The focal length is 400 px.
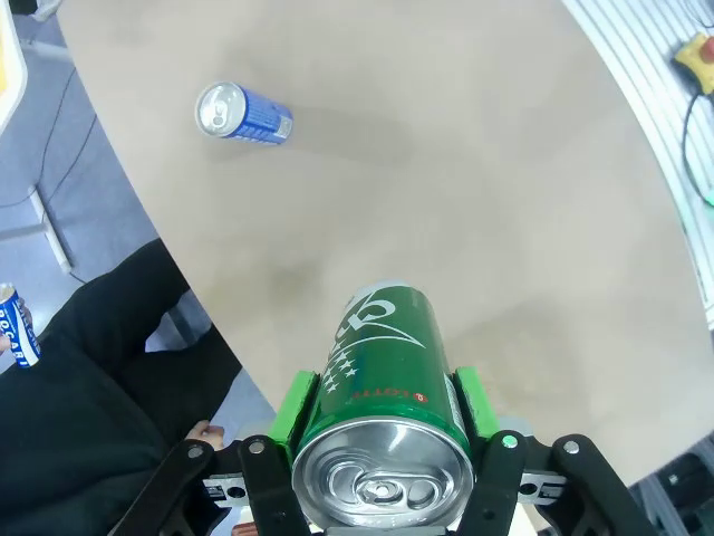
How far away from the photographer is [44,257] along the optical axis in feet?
5.31

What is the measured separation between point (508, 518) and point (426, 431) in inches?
1.25

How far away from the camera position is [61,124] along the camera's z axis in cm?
146.1

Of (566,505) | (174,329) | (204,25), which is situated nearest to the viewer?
(566,505)

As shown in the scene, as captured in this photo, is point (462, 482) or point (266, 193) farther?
point (266, 193)

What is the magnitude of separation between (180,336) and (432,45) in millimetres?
1377

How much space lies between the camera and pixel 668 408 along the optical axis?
44.1cm

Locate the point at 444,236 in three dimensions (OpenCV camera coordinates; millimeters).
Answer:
(100, -44, 447)

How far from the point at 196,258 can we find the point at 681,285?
2.101 ft

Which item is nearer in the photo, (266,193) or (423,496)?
(423,496)

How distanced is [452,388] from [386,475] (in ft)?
0.15

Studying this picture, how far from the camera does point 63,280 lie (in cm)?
163.0

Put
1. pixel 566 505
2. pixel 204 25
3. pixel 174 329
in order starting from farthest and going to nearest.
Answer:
pixel 174 329, pixel 204 25, pixel 566 505

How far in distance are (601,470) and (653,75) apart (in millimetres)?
668

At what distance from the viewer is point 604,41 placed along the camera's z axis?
0.47m

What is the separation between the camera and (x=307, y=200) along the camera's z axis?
1.527ft

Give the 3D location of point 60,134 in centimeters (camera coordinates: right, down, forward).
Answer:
(-139.5, -66.4, 147.1)

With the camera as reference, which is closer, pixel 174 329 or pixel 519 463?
pixel 519 463

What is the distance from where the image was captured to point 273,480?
8.6 cm

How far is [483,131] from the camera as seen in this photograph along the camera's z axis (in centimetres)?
41.3

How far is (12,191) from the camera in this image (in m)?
1.58

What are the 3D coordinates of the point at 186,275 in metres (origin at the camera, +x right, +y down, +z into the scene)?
(-0.228, 0.000, 0.516)

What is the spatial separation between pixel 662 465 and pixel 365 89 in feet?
2.30
